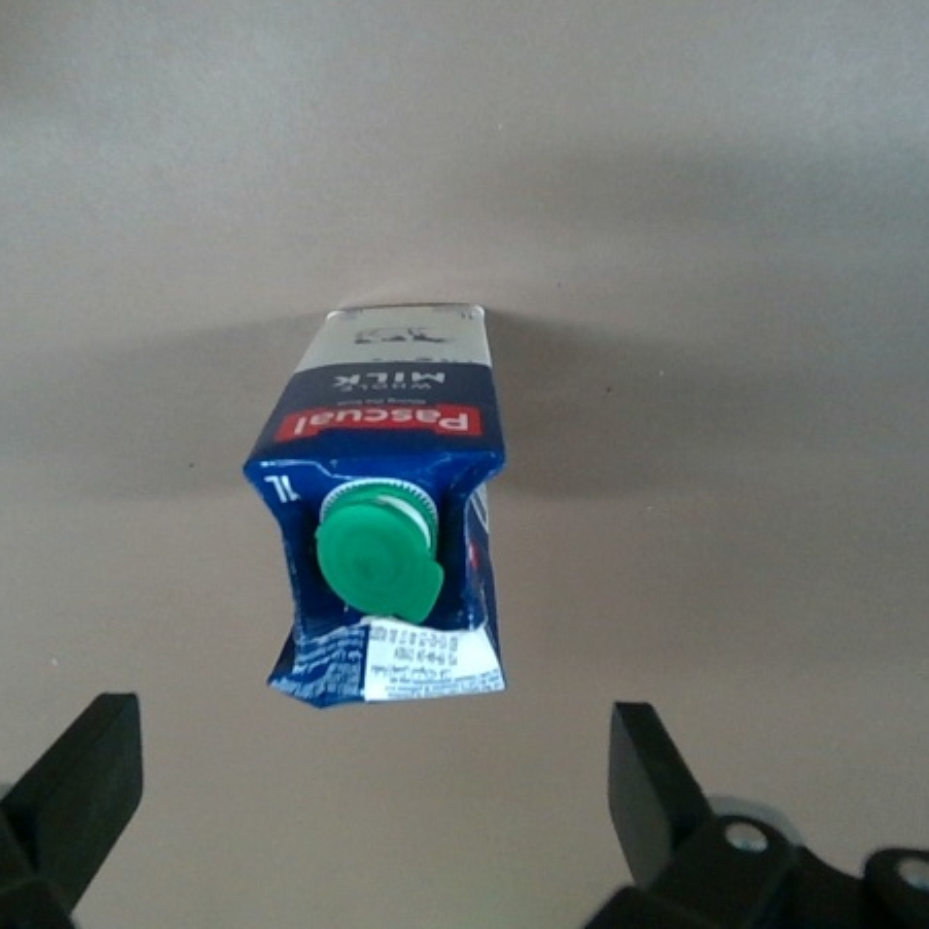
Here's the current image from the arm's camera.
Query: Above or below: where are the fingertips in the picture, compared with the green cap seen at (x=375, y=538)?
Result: below
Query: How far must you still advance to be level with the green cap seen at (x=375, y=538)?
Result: about 1.5 in
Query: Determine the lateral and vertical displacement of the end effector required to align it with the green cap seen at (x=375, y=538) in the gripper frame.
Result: 0.1 in left, 1.4 in up
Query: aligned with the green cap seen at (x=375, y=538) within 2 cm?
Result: no
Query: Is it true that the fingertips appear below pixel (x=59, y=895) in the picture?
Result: no
